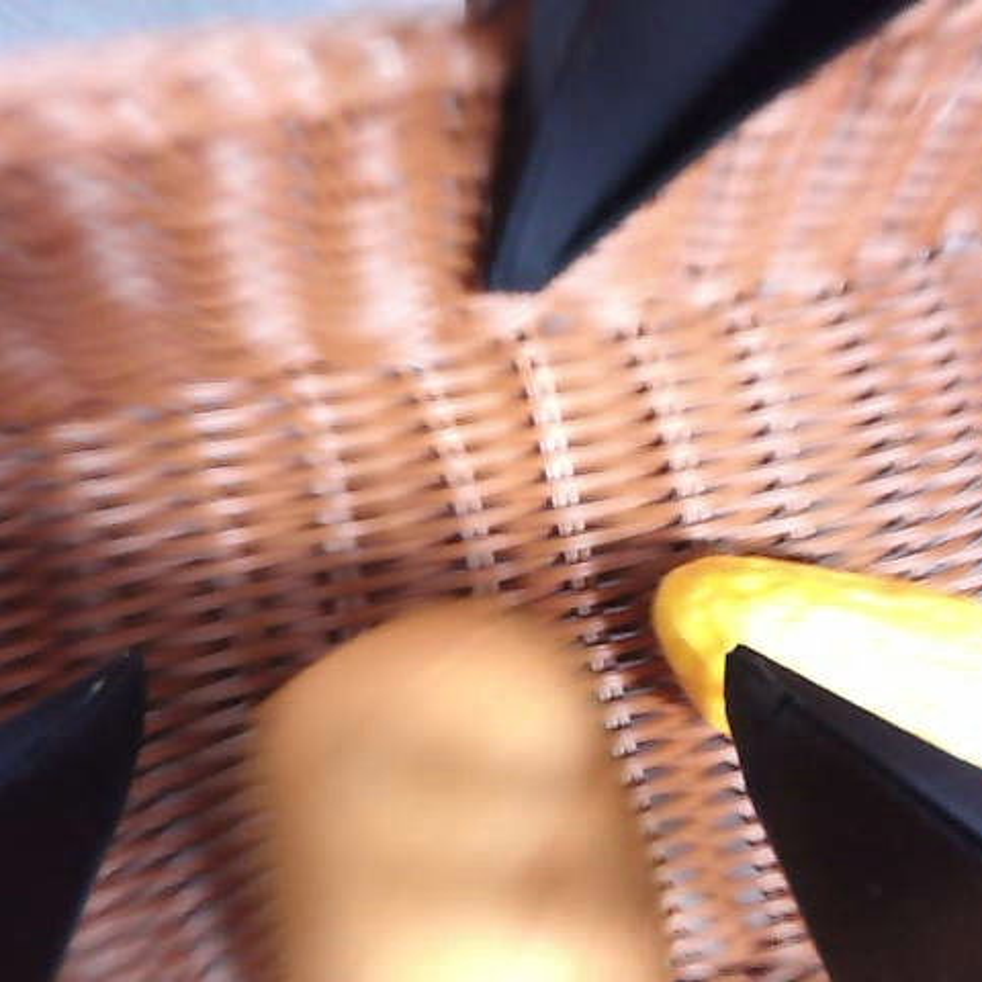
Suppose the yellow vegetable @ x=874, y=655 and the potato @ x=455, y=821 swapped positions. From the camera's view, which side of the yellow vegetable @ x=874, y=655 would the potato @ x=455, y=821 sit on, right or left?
right
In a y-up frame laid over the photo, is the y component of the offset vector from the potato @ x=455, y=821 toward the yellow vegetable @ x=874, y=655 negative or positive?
positive
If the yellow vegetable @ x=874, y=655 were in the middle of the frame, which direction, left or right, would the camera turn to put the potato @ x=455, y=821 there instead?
left
